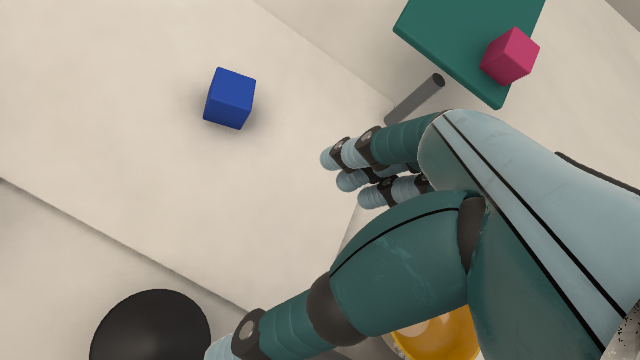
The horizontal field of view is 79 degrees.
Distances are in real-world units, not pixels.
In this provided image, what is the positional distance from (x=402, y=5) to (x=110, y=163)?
0.44 m

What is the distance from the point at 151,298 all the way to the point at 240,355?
13.1 cm

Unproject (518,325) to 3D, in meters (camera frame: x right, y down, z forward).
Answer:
(0.031, 0.023, 0.060)

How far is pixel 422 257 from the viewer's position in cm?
7.7

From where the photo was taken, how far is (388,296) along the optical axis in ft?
0.27

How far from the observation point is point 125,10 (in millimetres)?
339

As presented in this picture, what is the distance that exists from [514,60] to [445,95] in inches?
6.60

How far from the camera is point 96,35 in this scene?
1.044 ft

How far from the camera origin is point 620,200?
0.06m

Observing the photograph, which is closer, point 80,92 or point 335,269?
point 335,269

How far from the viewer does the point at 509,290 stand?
0.06 m

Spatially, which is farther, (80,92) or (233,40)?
(233,40)

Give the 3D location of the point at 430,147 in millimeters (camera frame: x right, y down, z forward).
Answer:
(30, -9, 105)

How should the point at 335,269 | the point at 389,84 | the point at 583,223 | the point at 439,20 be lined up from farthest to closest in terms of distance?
the point at 389,84
the point at 439,20
the point at 335,269
the point at 583,223

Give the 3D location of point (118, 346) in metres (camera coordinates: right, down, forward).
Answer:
(-0.102, 0.085, 0.197)

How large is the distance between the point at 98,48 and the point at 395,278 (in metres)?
0.33

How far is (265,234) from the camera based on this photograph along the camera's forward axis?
31.8cm

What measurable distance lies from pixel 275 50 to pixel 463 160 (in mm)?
343

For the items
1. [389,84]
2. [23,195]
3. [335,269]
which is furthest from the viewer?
[389,84]

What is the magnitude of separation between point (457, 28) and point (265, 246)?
0.27m

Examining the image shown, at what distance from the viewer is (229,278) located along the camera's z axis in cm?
29.2

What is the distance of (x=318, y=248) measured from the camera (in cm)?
33.5

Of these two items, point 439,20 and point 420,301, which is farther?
point 439,20
